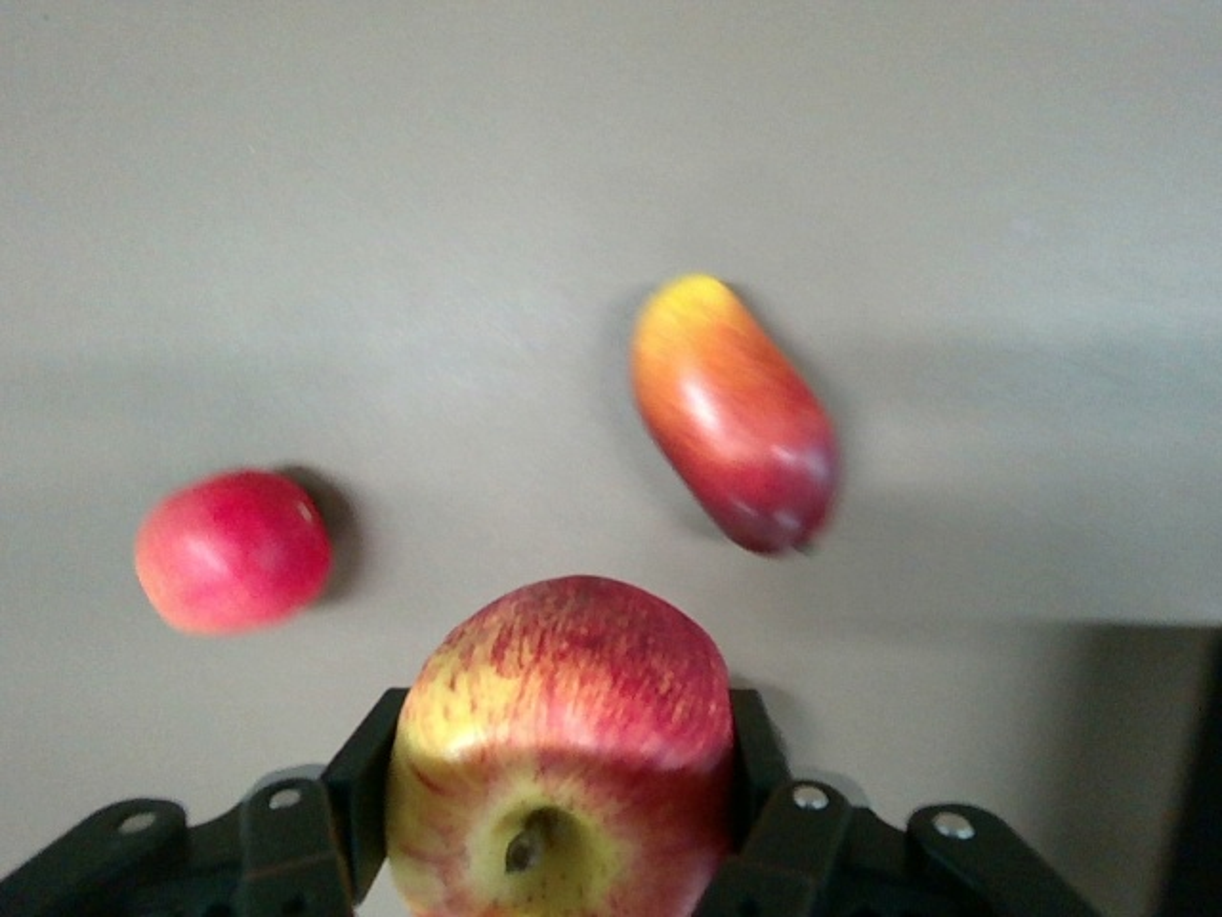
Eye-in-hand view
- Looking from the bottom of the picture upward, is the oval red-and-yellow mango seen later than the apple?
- yes
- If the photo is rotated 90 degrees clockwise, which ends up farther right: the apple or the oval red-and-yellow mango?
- the oval red-and-yellow mango
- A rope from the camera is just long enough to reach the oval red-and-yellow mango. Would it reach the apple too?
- yes
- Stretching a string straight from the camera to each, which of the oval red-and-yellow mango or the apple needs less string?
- the apple
